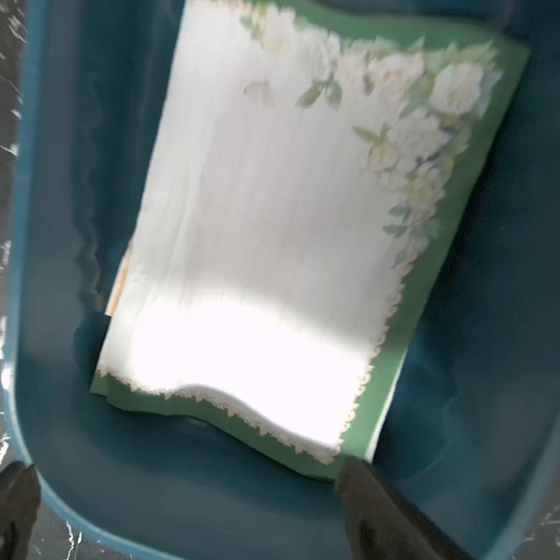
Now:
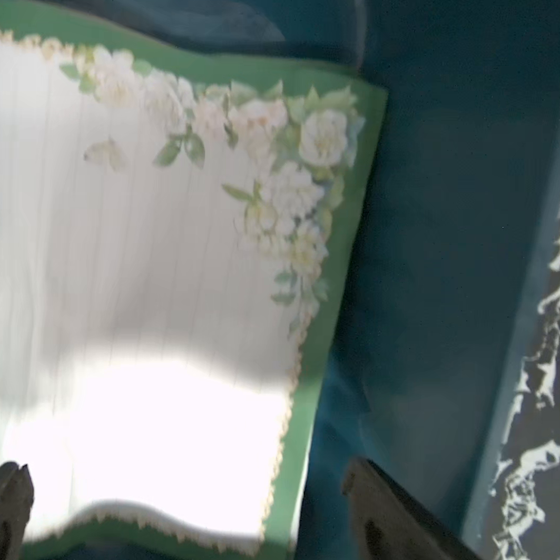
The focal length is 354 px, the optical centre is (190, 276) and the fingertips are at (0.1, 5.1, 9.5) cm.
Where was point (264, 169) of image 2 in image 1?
[394, 114]
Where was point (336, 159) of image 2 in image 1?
[467, 109]
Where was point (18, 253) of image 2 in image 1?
[181, 160]
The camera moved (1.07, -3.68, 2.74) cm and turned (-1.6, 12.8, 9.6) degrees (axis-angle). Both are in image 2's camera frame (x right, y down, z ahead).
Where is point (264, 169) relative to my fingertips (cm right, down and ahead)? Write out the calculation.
In image 1: (394, 114)
Lens distortion: small, but non-square pixels can throw off triangulation
Estimated depth ≈ 11.5 cm
Right of the camera ≈ 2.4 cm
Down from the camera ≈ -3.3 cm
Offset = (right, down, depth) - fingertips = (2.4, -3.3, 11.5) - (0.1, 5.1, 9.5) = (2.3, -8.4, 2.0) cm
Between the fingers? no
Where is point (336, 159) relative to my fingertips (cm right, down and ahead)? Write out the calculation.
In image 1: (467, 109)
Lens distortion: small
Without the rotation = (467, 109) rotated by (1.6, -12.8, -9.6) degrees = (333, 85)
Parallax in y = 85 - 159 = -74 px
Pixels from centre = 85 - 276 = -191 px
Depth = (focal length * move down - pixels from centre * move ahead) / parallax = (354 * (-3.68) - (-191) * 2.74) / (-74) = (-1302.72 - (-523.34)) / (-74) = -779.38 / (-74) = 10.5 cm
Right of the camera ≈ 4.4 cm
Down from the camera ≈ -3.2 cm
Offset = (right, down, depth) - fingertips = (4.4, -3.2, 10.5) - (0.1, 5.1, 9.5) = (4.3, -8.3, 1.0) cm
Between the fingers? no
